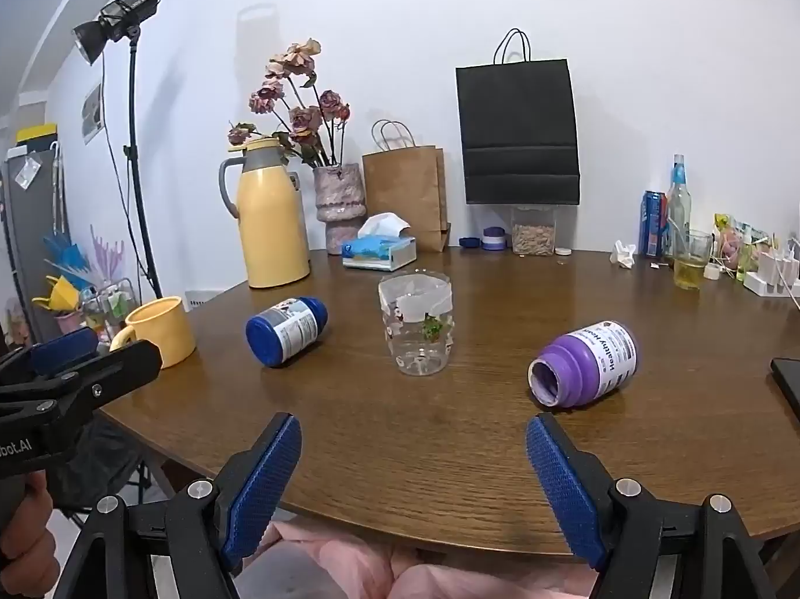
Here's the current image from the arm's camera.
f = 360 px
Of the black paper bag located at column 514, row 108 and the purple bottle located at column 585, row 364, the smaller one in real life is the purple bottle.
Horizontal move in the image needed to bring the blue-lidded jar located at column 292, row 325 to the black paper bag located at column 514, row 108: right.
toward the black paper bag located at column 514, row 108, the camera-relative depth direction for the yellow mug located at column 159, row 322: farther
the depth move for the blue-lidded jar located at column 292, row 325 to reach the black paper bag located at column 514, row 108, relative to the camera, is farther
